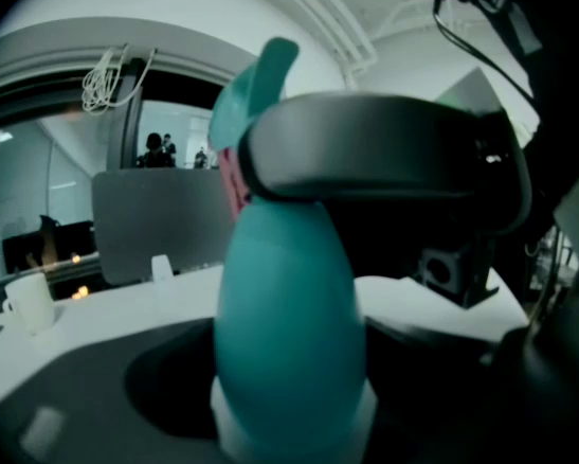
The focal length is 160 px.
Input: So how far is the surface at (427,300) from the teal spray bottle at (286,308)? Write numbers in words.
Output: Twenty-four centimetres
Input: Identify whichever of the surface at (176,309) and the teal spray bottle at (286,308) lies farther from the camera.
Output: The surface at (176,309)
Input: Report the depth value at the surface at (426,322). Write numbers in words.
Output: Thirteen centimetres
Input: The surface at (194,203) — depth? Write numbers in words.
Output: Thirty-four centimetres
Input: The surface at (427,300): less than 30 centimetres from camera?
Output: Yes
